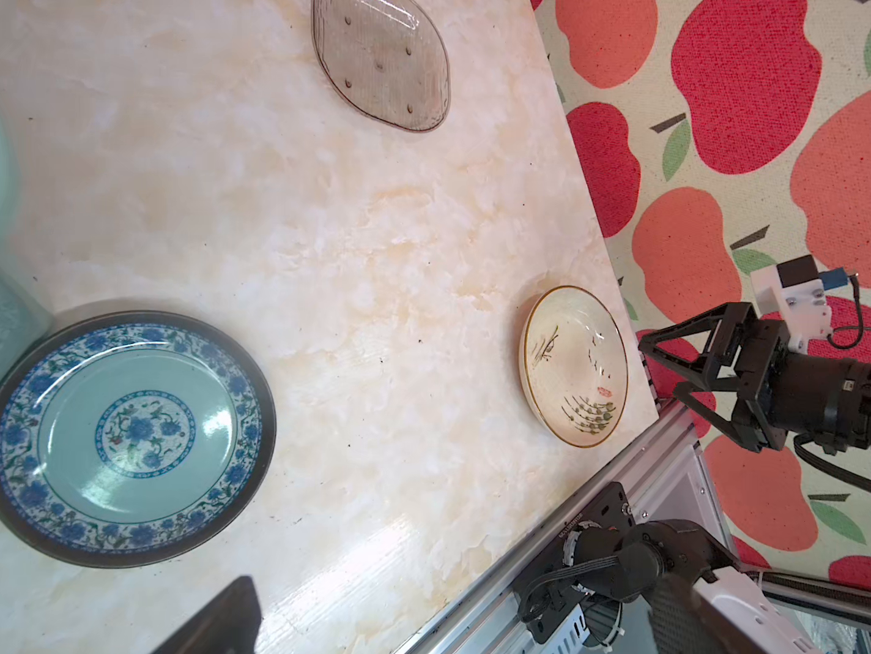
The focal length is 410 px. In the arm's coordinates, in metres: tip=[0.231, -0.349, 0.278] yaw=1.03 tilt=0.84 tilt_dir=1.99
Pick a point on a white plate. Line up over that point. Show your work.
White plate: pixel (574, 373)
Where the gripper would land: (265, 493)
Error right in the image ≈ 0.348 m
Error up in the image ≈ 0.113 m
Image right, in the arm's axes = (cos(yaw), sin(yaw)) = (cos(1.03), sin(1.03)) = (0.515, 0.857)
Image up, in the arm's axes = (-sin(yaw), cos(yaw)) = (-0.857, 0.515)
Move = error right × image right + error up × image up = 0.348 × (0.515, 0.857) + 0.113 × (-0.857, 0.515) = (0.082, 0.356) m
Goal = tip + move = (0.231, -0.349) + (0.082, 0.356) = (0.313, 0.007) m
Distance to move = √(0.082² + 0.356²) = 0.365 m
Lined up before the move (within 0.02 m)? 0.365 ≥ 0.02, so no
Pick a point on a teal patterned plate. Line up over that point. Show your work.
Teal patterned plate: pixel (126, 447)
Where the gripper would land: (265, 493)
Error right in the image ≈ -0.087 m
Error up in the image ≈ 0.033 m
Image right, in the arm's axes = (cos(yaw), sin(yaw)) = (cos(1.03), sin(1.03)) = (0.515, 0.857)
Image up, in the arm's axes = (-sin(yaw), cos(yaw)) = (-0.857, 0.515)
Move = error right × image right + error up × image up = -0.087 × (0.515, 0.857) + 0.033 × (-0.857, 0.515) = (-0.073, -0.058) m
Goal = tip + move = (0.231, -0.349) + (-0.073, -0.058) = (0.158, -0.407) m
Distance to move = √((-0.073)² + (-0.058)²) = 0.093 m
Lined up before the move (within 0.02 m)? 0.093 ≥ 0.02, so no
